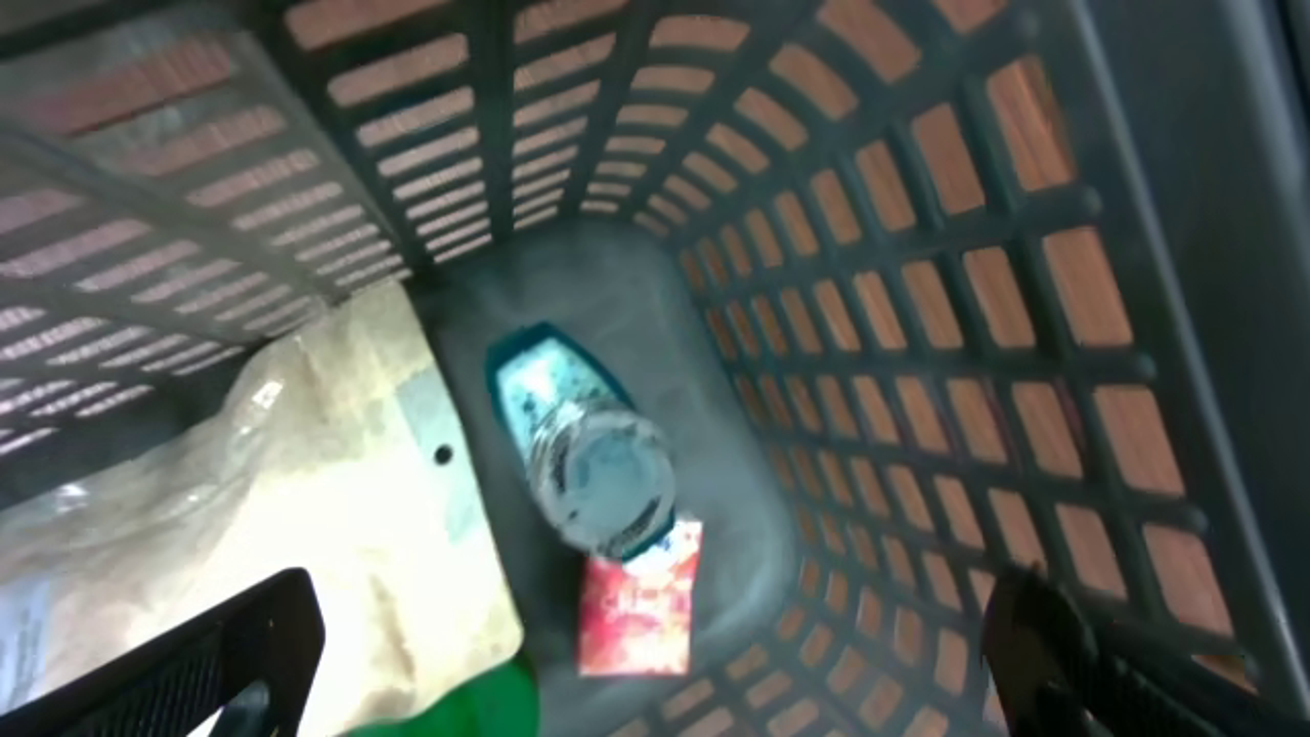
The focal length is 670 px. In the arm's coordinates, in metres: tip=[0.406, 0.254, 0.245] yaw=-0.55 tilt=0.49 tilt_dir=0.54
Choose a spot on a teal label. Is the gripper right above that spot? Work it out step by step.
Teal label: pixel (549, 377)
Going straight down, the gripper lands at: (587, 507)
Gap right in the image ≈ -0.006 m
Gap up in the image ≈ 0.030 m
Image right, in the arm's axes = (cos(yaw), sin(yaw)) = (cos(-0.55), sin(-0.55)) = (0.853, -0.523)
Image up, in the arm's axes = (-sin(yaw), cos(yaw)) = (0.523, 0.853)
Move = gap right × image right + gap up × image up = -0.006 × (0.853, -0.523) + 0.030 × (0.523, 0.853) = (0.011, 0.029) m
Target = tip + move = (0.406, 0.254) + (0.011, 0.029) = (0.417, 0.283) m
Distance to move = √(0.011² + 0.029²) = 0.031 m
Lined up (within 0.02 m)? 0.031 ≥ 0.02, so no
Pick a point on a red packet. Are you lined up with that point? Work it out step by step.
Red packet: pixel (639, 600)
Going straight down, the gripper lands at: (587, 507)
Gap right in the image ≈ 0.043 m
Gap up in the image ≈ -0.074 m
Image right, in the arm's axes = (cos(yaw), sin(yaw)) = (cos(-0.55), sin(-0.55)) = (0.853, -0.523)
Image up, in the arm's axes = (-sin(yaw), cos(yaw)) = (0.523, 0.853)
Move = gap right × image right + gap up × image up = 0.043 × (0.853, -0.523) + (-0.074) × (0.523, 0.853) = (-0.002, -0.086) m
Target = tip + move = (0.406, 0.254) + (-0.002, -0.086) = (0.404, 0.168) m
Distance to move = √((-0.002)² + (-0.086)²) = 0.086 m
Lined up (within 0.02 m)? 0.086 ≥ 0.02, so no
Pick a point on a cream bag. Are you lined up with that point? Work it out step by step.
Cream bag: pixel (269, 535)
Going straight down, the gripper lands at: (587, 507)
Gap right in the image ≈ -0.097 m
Gap up in the image ≈ -0.027 m
Image right, in the arm's axes = (cos(yaw), sin(yaw)) = (cos(-0.55), sin(-0.55)) = (0.853, -0.523)
Image up, in the arm's axes = (-sin(yaw), cos(yaw)) = (0.523, 0.853)
Move = gap right × image right + gap up × image up = -0.097 × (0.853, -0.523) + (-0.027) × (0.523, 0.853) = (-0.097, 0.028) m
Target = tip + move = (0.406, 0.254) + (-0.097, 0.028) = (0.309, 0.282) m
Distance to move = √((-0.097)² + 0.028²) = 0.101 m
Lined up (within 0.02 m)? 0.101 ≥ 0.02, so no
